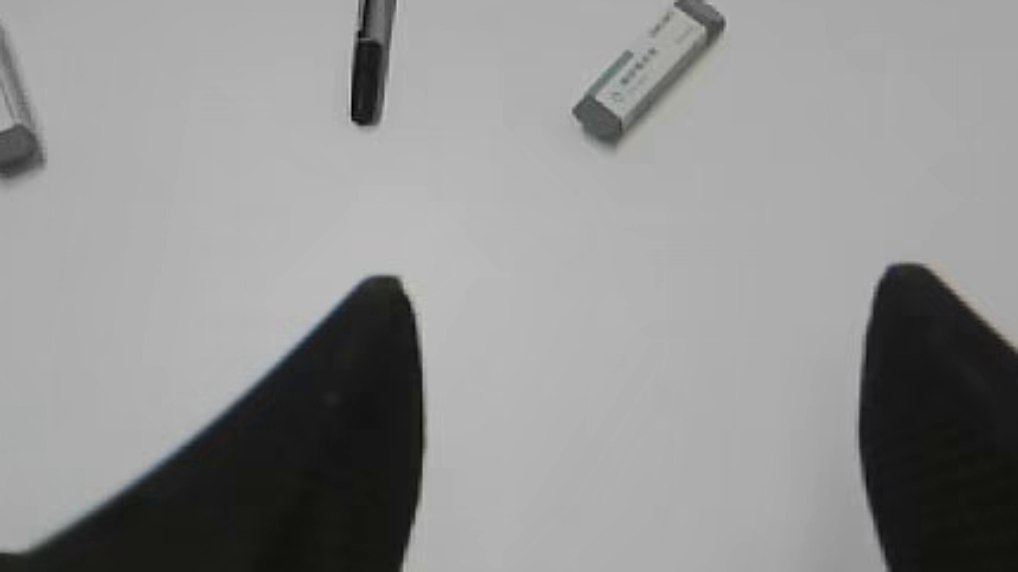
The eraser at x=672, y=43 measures 2 cm across.
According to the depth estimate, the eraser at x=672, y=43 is 38 cm from the camera.
